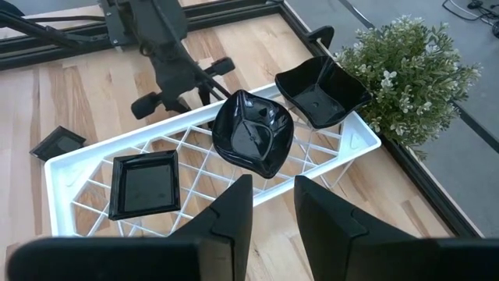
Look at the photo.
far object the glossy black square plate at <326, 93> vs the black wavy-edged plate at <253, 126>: the glossy black square plate
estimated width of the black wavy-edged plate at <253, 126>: 8.4 centimeters
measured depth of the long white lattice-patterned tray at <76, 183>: 25.8 centimeters
